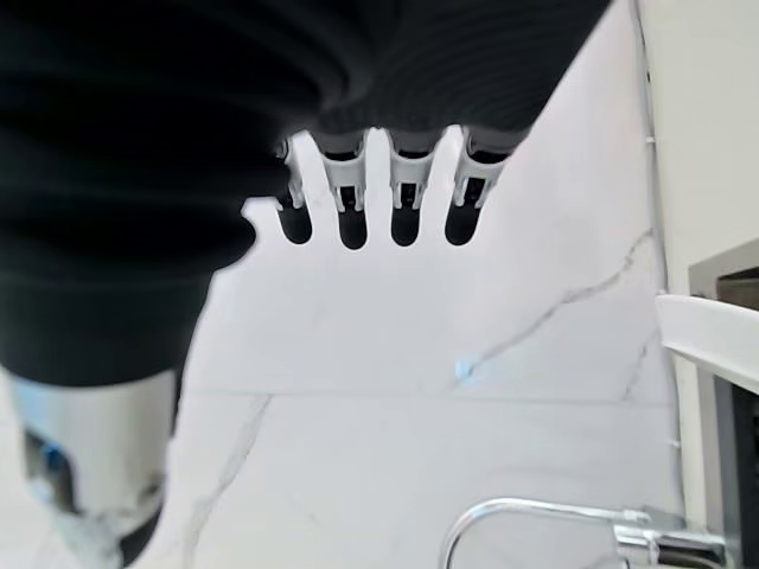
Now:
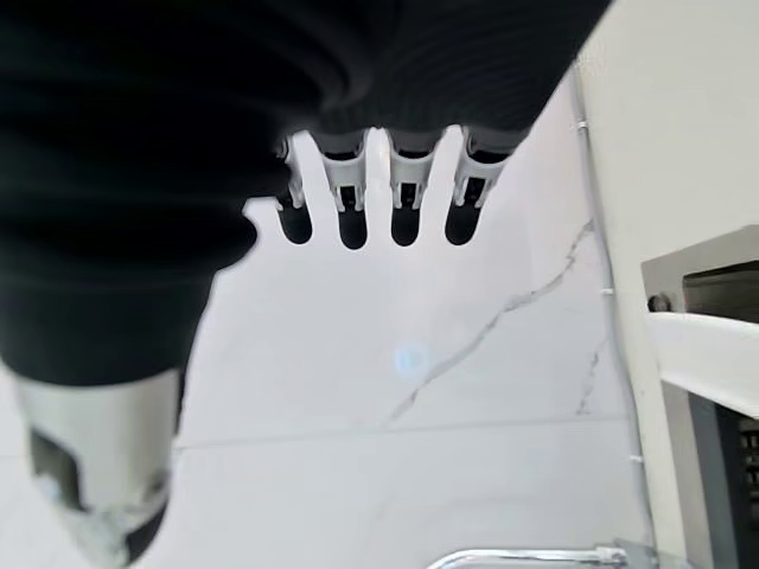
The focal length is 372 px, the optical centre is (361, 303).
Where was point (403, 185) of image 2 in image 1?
on the gripper
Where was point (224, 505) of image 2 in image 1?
[308, 442]
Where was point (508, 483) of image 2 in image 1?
[550, 452]
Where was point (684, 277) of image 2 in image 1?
[718, 279]
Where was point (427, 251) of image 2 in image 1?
[494, 247]
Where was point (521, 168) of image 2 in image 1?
[587, 177]
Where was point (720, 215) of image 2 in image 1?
[753, 227]
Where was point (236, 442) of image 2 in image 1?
[321, 393]
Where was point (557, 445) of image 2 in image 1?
[600, 424]
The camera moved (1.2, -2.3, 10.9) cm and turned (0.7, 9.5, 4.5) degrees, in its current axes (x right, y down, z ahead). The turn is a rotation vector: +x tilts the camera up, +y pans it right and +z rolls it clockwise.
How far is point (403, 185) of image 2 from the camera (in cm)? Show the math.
Same point in image 1: it moves with the camera, so can't triangulate
Depth: about 16.4 cm
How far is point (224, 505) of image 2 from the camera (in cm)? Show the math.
Same point in image 1: (308, 442)
Lens distortion: small
Corrected for the turn = (308, 442) rotated by (-0.7, -9.5, -4.5) degrees = (255, 459)
Parallax in y = 459 - 505 = -46 px
Pixels from centre = 459 - 303 = 156 px
Depth = (focal length * move down - pixels from centre * move ahead) / parallax = (372 * (-2.3) - 156 * 10.9) / (-46) = (-855.6 - 1700.4) / (-46) = -2556 / (-46) = 55.6 cm
